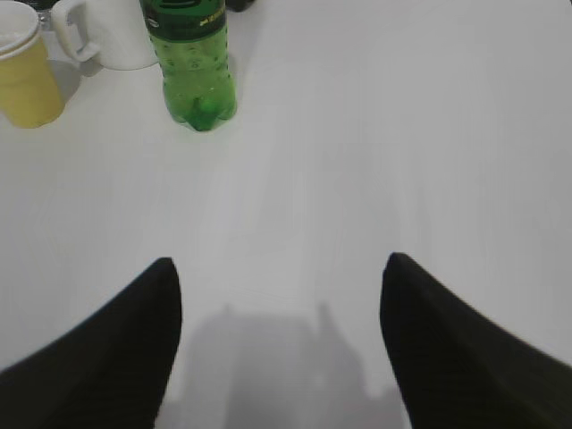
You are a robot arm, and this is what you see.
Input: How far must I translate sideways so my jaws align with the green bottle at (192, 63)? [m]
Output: 0.058 m to the left.
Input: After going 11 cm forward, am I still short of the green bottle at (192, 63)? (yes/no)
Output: Yes.
